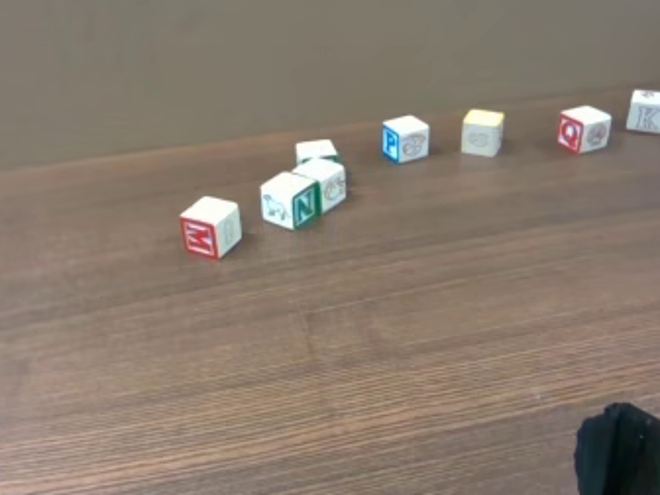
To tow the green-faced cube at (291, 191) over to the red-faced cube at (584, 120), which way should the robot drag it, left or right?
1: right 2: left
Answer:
1
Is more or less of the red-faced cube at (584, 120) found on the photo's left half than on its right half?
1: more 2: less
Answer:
2
